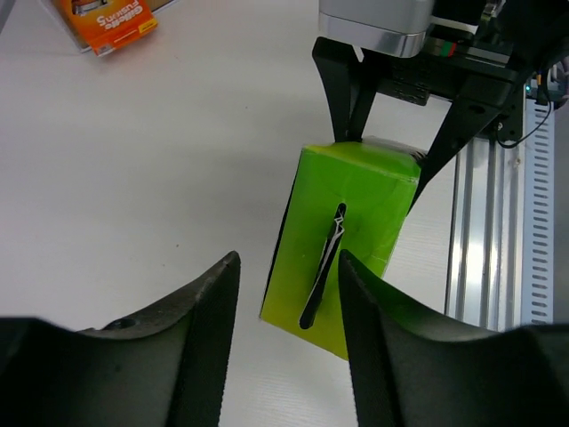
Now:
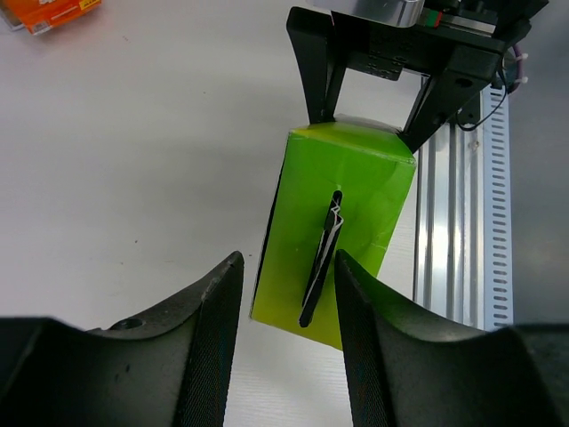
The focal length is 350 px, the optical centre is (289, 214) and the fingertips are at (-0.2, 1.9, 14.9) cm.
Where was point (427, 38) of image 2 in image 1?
[445, 67]
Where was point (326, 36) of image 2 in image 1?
[347, 64]
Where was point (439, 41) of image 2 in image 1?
[457, 69]
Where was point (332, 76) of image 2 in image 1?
[357, 99]
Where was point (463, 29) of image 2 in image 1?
[477, 59]
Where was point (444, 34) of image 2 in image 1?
[458, 63]
